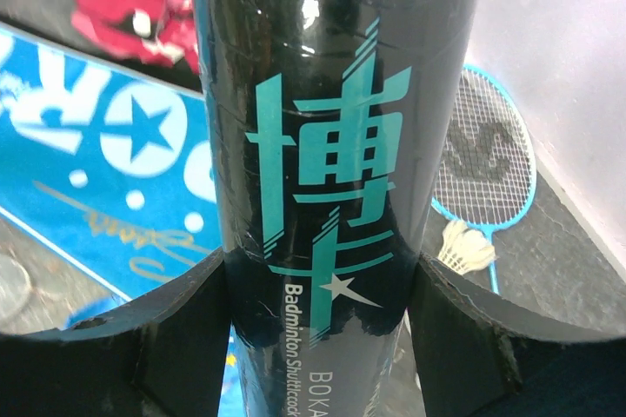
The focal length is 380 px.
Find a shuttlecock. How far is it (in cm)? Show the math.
Location: (467, 254)
Endpoints: (442, 235), (488, 265)
Size in the image = √((488 - 442)² + (265 - 235)²) = 55 px
Physical size ≈ 6.0 cm
Depth = focal length · physical size / size in the image = 380 · 6.0 / 55 = 41.5 cm
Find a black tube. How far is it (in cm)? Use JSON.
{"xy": [331, 73], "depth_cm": 7.3}
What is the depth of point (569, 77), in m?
0.45
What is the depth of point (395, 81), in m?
0.08
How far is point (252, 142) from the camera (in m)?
0.08
